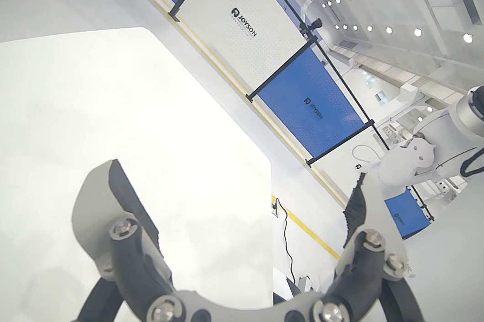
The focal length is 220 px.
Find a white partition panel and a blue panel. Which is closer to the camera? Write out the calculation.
White partition panel: pixel (226, 4), depth ≈ 253.5 cm
Blue panel: pixel (291, 95), depth ≈ 306.7 cm
Compare the depths: 253.5 < 306.7
Closer: white partition panel
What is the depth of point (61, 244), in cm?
21.8
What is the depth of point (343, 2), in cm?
595.0
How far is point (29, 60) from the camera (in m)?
0.286
